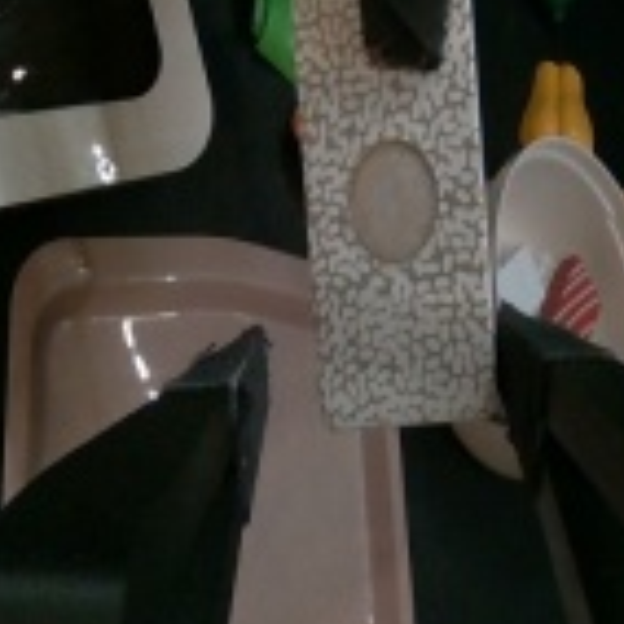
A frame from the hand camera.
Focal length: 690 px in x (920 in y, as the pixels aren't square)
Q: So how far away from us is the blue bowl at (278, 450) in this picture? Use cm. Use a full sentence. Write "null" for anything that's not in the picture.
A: null
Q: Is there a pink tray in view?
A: yep
